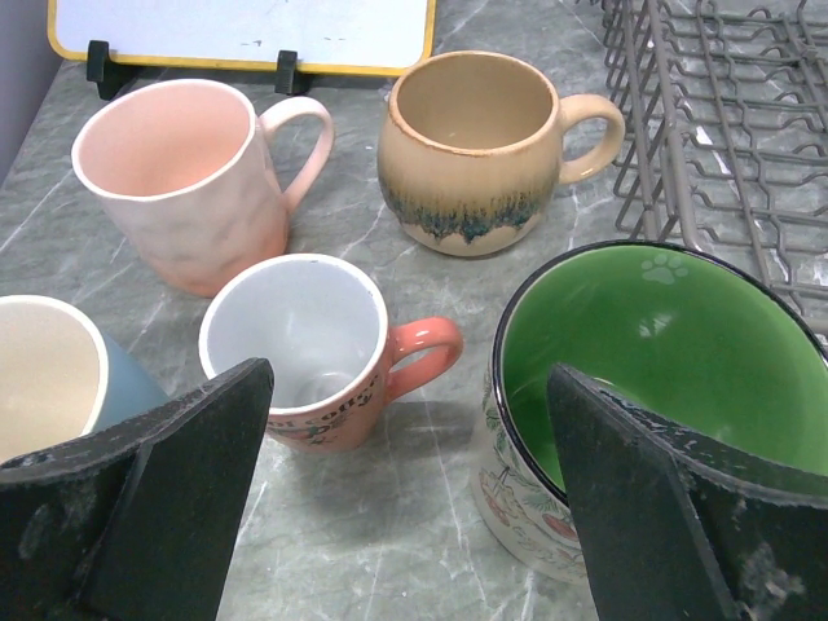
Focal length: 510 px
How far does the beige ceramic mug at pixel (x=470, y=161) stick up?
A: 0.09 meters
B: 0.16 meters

A: 0.09 meters

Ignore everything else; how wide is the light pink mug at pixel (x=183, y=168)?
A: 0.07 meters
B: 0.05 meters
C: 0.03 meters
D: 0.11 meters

D: 0.11 meters

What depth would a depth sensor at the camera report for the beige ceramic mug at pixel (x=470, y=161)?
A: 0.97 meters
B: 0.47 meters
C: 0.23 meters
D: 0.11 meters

C: 0.23 meters

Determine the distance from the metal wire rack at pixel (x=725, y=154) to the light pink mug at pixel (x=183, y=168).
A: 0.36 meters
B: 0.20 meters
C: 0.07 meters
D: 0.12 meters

A: 0.36 meters

